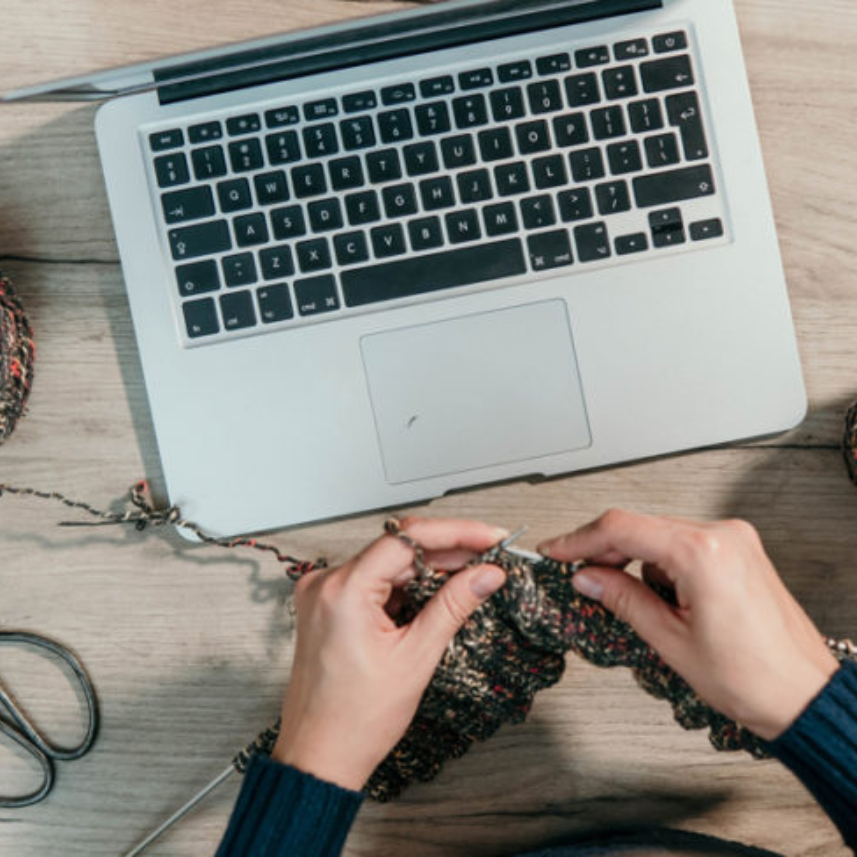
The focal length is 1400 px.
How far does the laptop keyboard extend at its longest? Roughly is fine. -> Roughly 275 millimetres.
